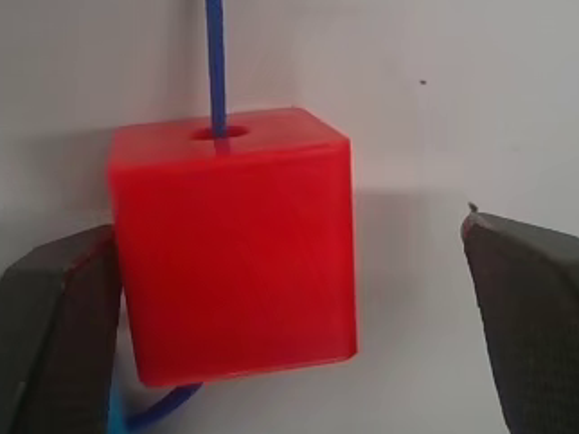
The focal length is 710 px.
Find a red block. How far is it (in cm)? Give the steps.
Pixel: (236, 226)
Edges: (121, 259), (351, 233)
Size in the image = sqrt((351 - 121)**2 + (259 - 233)**2) = 231 px
Real size ~ 2.9 cm
Depth = focal length * real size / size in the image = 710 * 2.9 / 231 = 8.9 cm
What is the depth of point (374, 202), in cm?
11.2
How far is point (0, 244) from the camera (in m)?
0.109
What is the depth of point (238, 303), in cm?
8.8
